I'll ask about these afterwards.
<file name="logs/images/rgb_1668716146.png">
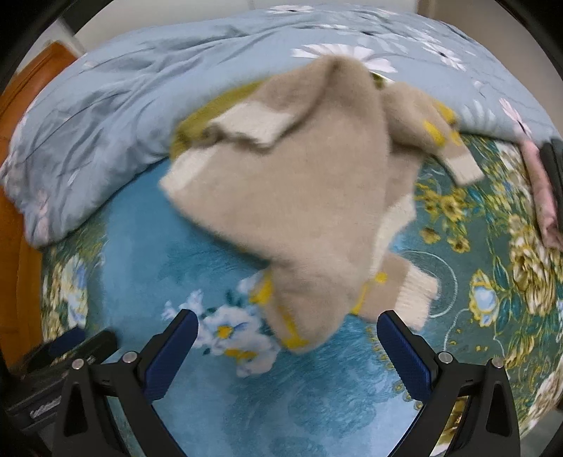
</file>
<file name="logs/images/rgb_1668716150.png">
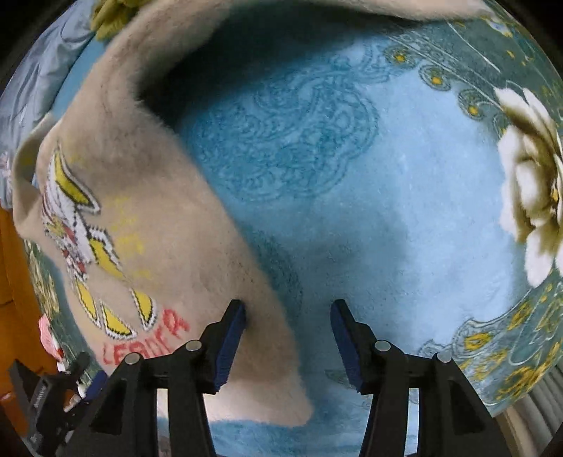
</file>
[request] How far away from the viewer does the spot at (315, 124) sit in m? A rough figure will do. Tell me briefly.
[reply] 0.10 m from the camera.
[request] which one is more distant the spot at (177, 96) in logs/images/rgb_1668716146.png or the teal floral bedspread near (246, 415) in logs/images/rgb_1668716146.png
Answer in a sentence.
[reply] I'd go with the spot at (177, 96) in logs/images/rgb_1668716146.png.
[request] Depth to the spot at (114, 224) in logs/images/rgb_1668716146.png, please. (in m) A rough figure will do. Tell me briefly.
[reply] Estimated at 0.36 m.
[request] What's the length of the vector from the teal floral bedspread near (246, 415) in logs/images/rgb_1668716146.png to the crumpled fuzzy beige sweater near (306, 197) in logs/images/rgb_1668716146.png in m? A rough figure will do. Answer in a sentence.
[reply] It comes to 0.30 m.
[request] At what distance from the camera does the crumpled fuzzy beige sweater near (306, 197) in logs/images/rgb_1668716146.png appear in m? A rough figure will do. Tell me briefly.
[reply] Estimated at 0.22 m.
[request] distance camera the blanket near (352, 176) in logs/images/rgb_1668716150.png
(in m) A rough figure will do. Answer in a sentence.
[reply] The camera is 0.10 m from the blanket near (352, 176) in logs/images/rgb_1668716150.png.
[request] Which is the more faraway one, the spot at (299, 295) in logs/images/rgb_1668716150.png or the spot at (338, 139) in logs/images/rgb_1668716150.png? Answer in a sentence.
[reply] The spot at (299, 295) in logs/images/rgb_1668716150.png is further away.
